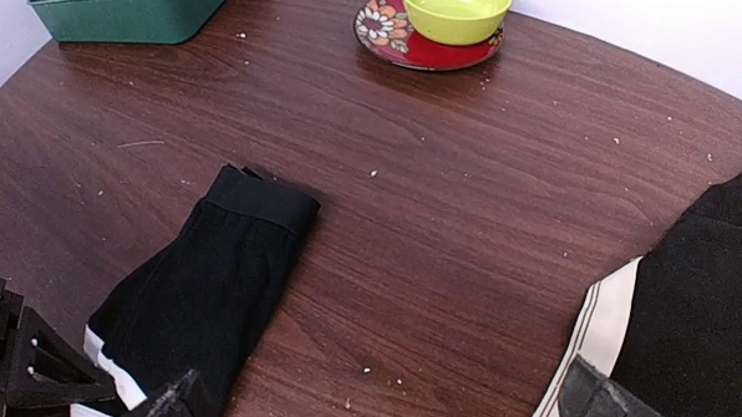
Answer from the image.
Input: In a vertically flipped version of this photo, is the black fabric near (196, 308) on the right or left?
a: left
b: right
Output: a: left
Input: Which image direction, left or right, takes a centred tool away from the black fabric near (196, 308)?
a: left
b: right
Output: b: right
